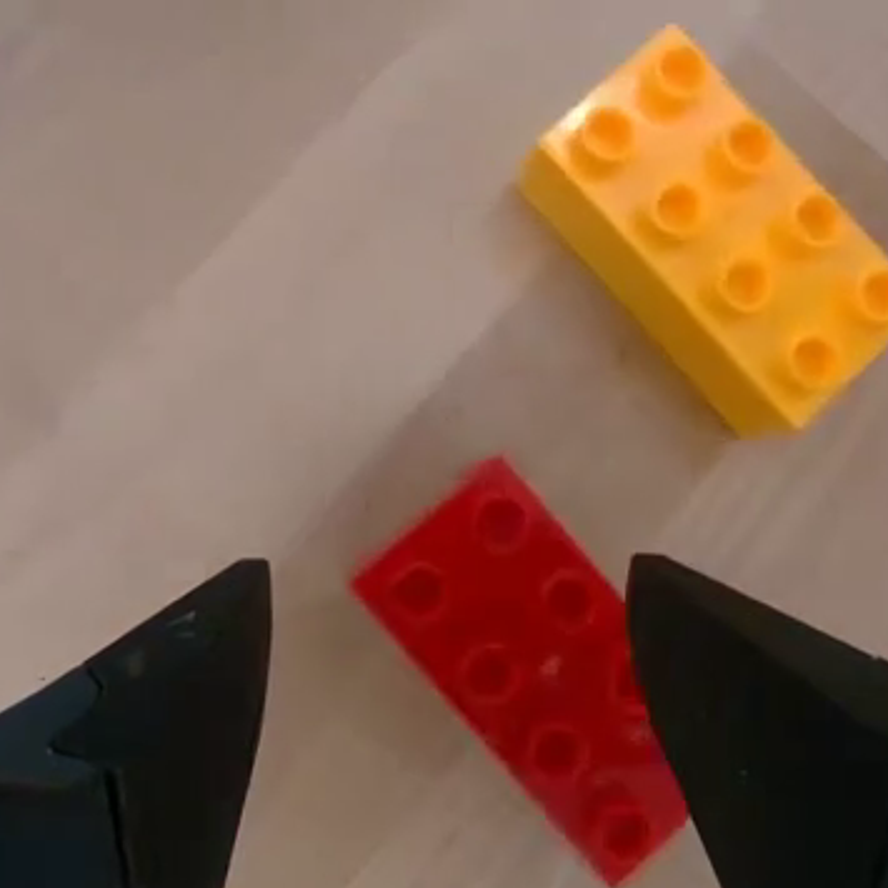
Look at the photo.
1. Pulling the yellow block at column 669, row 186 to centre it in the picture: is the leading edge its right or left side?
left
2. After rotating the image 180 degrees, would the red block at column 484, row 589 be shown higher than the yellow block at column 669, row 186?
yes
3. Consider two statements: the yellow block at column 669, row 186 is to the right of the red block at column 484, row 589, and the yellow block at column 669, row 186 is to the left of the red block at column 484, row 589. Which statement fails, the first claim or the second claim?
the second claim
